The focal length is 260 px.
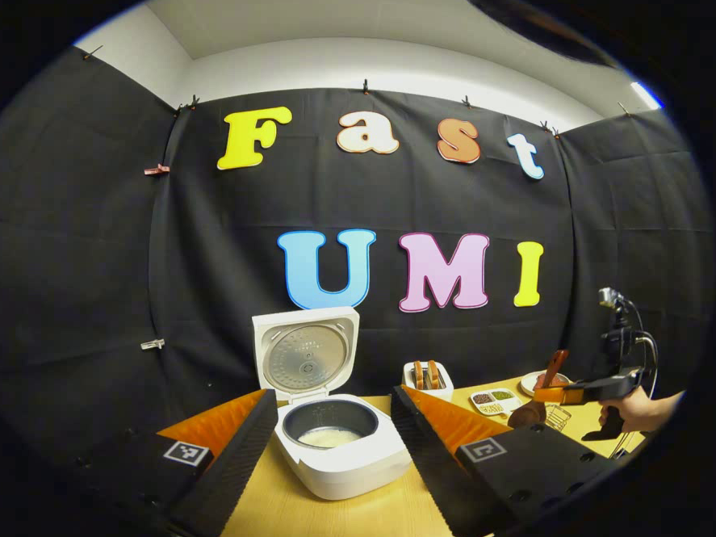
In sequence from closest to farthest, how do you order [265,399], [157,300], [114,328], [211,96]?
[265,399], [114,328], [157,300], [211,96]

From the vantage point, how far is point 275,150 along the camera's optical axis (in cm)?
82.8

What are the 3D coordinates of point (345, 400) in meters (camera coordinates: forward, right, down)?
(0.527, -0.021, 0.348)

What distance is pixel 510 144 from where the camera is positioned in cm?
91.3

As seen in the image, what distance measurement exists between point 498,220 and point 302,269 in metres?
0.783

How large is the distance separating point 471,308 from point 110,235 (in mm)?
1280

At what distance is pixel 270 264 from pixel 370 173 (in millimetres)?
508

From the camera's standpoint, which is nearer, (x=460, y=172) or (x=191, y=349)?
(x=191, y=349)

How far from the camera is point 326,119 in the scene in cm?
84.9

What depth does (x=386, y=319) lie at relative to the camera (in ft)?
2.845

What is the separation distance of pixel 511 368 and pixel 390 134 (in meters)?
1.215

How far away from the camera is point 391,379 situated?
872 millimetres

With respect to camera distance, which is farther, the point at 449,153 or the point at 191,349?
the point at 449,153

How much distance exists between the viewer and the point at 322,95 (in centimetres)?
84.5

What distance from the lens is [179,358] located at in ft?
2.396

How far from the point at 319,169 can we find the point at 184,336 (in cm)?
84.2

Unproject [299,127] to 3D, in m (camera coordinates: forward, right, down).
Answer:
(0.838, -0.205, -0.620)

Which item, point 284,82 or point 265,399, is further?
point 284,82

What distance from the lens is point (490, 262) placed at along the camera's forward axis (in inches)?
35.60

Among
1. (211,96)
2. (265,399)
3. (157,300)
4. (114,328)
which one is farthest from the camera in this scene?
(211,96)

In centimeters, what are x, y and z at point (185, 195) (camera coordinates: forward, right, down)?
(76.7, -63.0, -31.5)

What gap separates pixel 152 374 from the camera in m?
0.620

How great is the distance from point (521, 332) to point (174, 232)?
146.2 centimetres
